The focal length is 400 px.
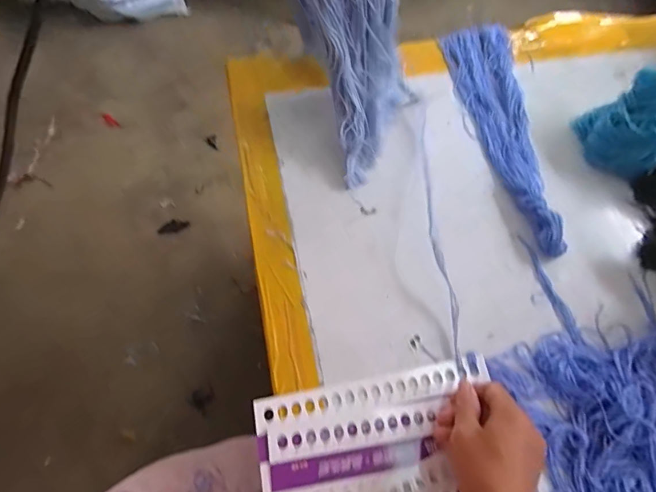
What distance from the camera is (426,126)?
580 mm

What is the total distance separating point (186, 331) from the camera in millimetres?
1103

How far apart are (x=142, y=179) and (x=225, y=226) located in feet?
1.089

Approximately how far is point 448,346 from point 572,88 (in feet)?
1.621

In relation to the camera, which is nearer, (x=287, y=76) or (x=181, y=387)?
(x=287, y=76)

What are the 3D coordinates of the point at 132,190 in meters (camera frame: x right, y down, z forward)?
(-0.634, -0.182, 1.338)

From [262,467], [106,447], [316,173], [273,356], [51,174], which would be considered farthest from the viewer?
[51,174]

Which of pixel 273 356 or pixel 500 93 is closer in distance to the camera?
pixel 273 356

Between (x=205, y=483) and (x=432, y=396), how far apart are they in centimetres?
27.4

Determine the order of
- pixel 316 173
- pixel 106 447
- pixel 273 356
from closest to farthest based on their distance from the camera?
pixel 273 356, pixel 316 173, pixel 106 447

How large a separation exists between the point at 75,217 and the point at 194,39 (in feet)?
2.559

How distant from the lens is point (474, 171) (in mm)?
542

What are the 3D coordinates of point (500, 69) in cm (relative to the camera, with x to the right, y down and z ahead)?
(27.2, -27.9, 62.7)

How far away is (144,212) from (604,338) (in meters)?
1.268

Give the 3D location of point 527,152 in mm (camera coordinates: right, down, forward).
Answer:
(278, -130, 552)

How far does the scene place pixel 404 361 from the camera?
426 mm

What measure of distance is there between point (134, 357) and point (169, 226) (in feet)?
1.294

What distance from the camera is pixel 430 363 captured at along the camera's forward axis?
0.422 meters

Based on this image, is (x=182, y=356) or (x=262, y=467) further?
(x=182, y=356)

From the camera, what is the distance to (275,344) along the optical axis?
1.414 ft

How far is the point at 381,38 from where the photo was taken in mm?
482

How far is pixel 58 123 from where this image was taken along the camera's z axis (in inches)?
53.94

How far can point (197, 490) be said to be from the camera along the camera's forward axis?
0.447m
